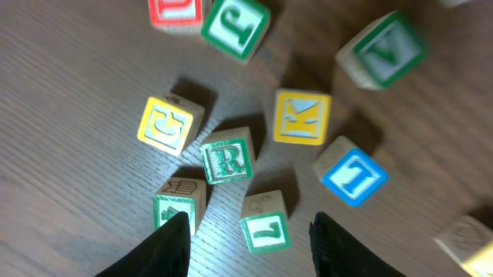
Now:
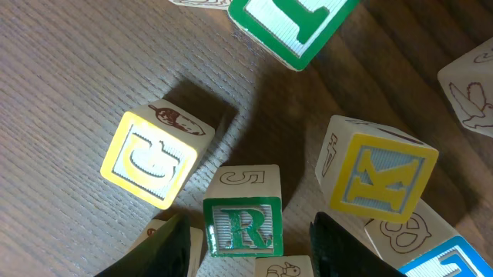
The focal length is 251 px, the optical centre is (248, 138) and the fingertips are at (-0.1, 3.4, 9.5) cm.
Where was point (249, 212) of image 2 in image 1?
[228, 150]
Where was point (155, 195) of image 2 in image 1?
[170, 147]
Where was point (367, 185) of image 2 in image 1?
[294, 122]
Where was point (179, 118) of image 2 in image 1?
[181, 101]
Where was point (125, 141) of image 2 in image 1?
[150, 115]
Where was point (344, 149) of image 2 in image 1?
[277, 103]
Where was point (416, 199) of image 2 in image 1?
[323, 127]
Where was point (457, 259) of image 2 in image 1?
[358, 164]
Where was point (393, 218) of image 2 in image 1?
[313, 141]
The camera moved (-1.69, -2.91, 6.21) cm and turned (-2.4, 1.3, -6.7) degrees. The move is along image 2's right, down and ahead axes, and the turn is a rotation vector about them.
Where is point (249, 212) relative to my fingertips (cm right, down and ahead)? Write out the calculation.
Same point in image 1: (228, 150)
Lens distortion: small
Without the rotation = (228, 150) rotated by (2.4, -1.3, 6.7) degrees = (222, 137)
Parallax in y = 137 - 212 = -75 px
Pixels from centre = 137 - 138 = -1 px
Depth = (focal length * move down - pixels from centre * move ahead) / parallax = (251 * (-2.91) - (-1) * 6.21) / (-75) = (-730.41 - (-6.21)) / (-75) = -724.2 / (-75) = 9.7 cm
Right of the camera = (x - centre x) * depth / focal length = (249 - 248) * 9.7 / 251 = 0.0 cm
Down from the camera = (y - centre y) * depth / focal length = (212 - 138) * 9.7 / 251 = 2.9 cm
From the fingertips = (right, down, depth) - fingertips = (0.0, 2.9, 9.7) - (-0.1, 3.4, 9.5) = (0.1, -0.5, 0.2) cm
Between the fingers? yes
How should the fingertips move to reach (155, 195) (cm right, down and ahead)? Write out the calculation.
Same point in image 1: (170, 147)
Lens distortion: small
Without the rotation = (170, 147) rotated by (2.4, -1.3, 6.7) degrees = (164, 127)
Parallax in y = 127 - 195 = -68 px
Pixels from centre = 127 - 138 = -11 px
Depth = (focal length * move down - pixels from centre * move ahead) / parallax = (251 * (-2.91) - (-11) * 6.21) / (-68) = (-730.41 - (-68.31)) / (-68) = -662.1 / (-68) = 9.7 cm
Right of the camera = (x - centre x) * depth / focal length = (155 - 248) * 9.7 / 251 = -3.6 cm
Down from the camera = (y - centre y) * depth / focal length = (195 - 138) * 9.7 / 251 = 2.2 cm
From the fingertips = (right, down, depth) - fingertips = (-3.6, 2.2, 9.7) - (-0.1, 3.4, 9.5) = (-3.5, -1.2, 0.2) cm
Between the fingers? maybe
